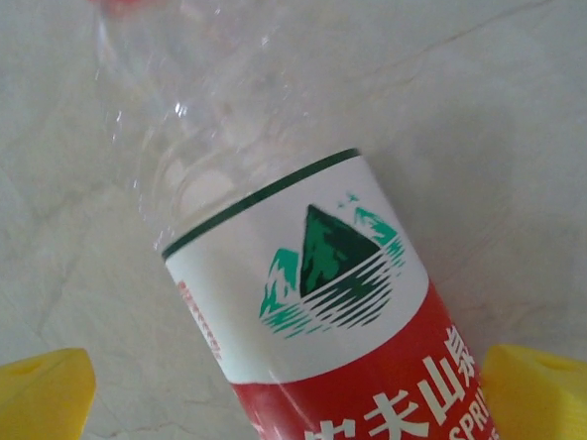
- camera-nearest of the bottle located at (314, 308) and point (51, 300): bottle located at (314, 308)
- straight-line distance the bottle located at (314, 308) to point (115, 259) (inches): 5
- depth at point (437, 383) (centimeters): 9
